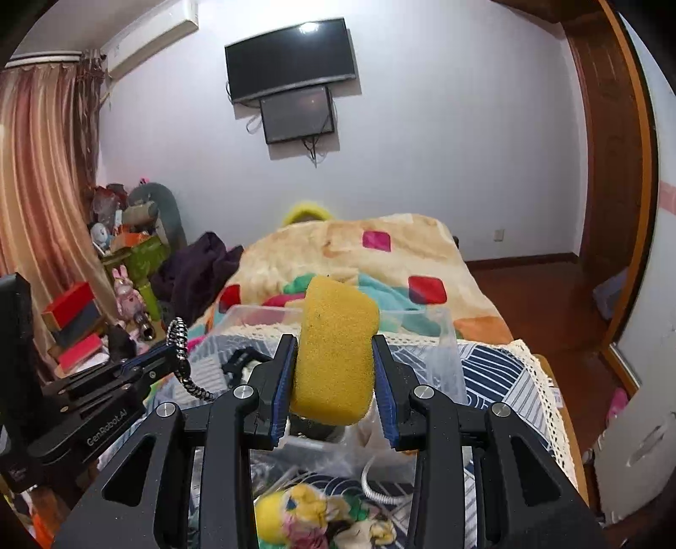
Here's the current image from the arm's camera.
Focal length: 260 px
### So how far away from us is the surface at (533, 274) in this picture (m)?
1.47

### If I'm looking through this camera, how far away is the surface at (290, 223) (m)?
1.55

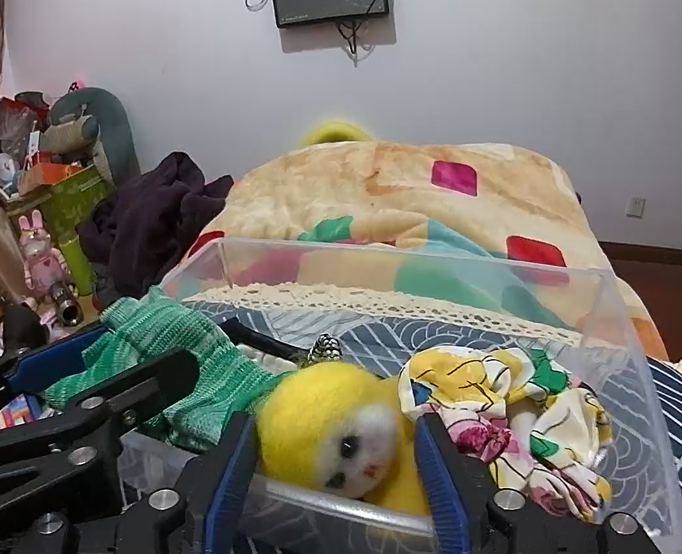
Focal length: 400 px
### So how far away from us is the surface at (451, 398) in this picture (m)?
0.12

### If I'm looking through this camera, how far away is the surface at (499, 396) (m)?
0.12

